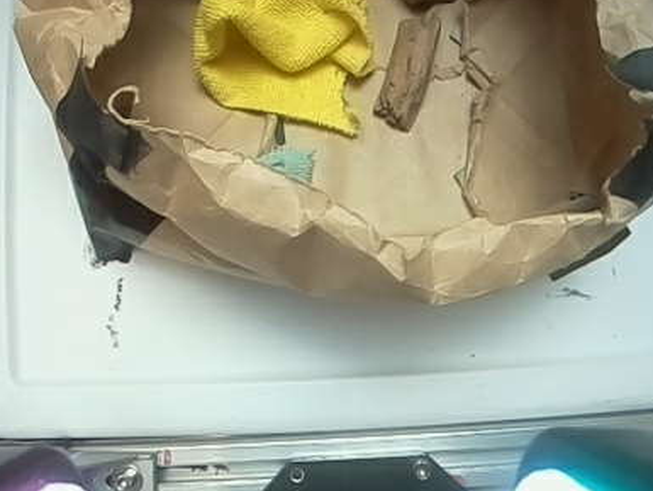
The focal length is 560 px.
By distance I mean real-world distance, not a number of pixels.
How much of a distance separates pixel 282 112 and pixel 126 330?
5.32 inches

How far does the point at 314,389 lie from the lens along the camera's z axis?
27.7 centimetres

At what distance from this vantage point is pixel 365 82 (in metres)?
0.300

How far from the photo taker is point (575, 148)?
29.3cm

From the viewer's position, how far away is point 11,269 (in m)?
0.275

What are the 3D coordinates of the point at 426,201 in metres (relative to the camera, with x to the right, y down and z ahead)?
(0.051, -0.023, 0.293)

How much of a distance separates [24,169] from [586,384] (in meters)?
0.311

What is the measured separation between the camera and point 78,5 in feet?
0.645

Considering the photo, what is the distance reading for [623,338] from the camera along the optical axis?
29.1 cm

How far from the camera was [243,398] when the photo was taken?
0.274 metres

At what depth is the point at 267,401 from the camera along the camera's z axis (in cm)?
27.4

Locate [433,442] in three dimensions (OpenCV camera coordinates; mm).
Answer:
(54, 99, 278)

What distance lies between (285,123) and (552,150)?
0.451ft

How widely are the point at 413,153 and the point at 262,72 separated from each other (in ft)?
0.287

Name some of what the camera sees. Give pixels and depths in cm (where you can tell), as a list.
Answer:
- blue cloth (290, 163)
- white table (346, 344): 28.0 cm
